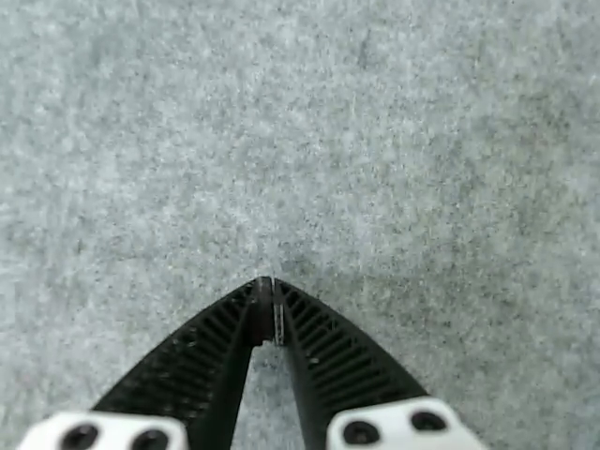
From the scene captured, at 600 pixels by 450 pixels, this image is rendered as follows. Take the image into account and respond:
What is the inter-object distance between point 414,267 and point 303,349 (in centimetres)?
5.3

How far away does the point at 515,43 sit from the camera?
137 millimetres

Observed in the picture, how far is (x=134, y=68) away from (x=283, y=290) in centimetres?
8.9

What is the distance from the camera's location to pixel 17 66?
0.145 meters

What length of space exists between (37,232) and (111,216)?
2.5 centimetres

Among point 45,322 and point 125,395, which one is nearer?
point 125,395

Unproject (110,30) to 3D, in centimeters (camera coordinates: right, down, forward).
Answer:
(-6.0, -6.3, 14.4)

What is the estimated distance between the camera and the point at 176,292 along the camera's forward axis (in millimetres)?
136

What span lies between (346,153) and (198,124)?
49 millimetres

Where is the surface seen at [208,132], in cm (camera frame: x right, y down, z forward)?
(-2.6, -2.8, 13.9)

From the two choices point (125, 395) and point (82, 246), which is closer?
point (125, 395)

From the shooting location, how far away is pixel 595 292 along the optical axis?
129 mm

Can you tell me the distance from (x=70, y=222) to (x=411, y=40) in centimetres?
12.5

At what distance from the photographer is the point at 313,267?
0.134m

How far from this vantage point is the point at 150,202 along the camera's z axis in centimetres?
13.8

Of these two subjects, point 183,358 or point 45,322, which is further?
point 45,322

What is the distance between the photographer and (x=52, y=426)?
7.2 centimetres

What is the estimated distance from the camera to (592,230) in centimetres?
13.1

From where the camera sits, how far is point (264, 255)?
135mm

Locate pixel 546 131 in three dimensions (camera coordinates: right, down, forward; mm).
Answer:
(80, -27, 134)

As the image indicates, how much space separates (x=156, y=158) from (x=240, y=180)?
0.094 ft
